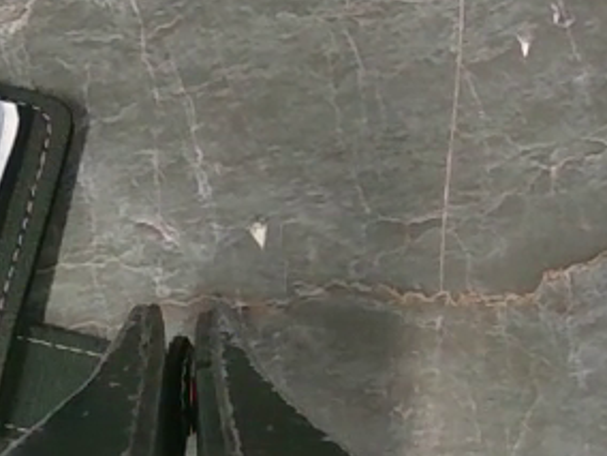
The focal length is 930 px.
1. which is nearer, the spot at pixel (533, 9) or the spot at pixel (139, 322)
spot at pixel (139, 322)
2. What is the depth value of the spot at pixel (306, 123) (centimetres)? Leave out the unit.
16.7
3. Give me the range from the camera to the spot at pixel (289, 343). (in centimetres) Leave out the unit.
16.6
4. For this image, is the spot at pixel (475, 116) less than 32 cm away from the camera?
yes
5. I'd like the distance from the camera to the spot at pixel (368, 257). (in centimetres) Leave out the unit.
16.7
6. distance from camera to the spot at pixel (20, 275) (centimetres)? Leave out the unit.
16.0
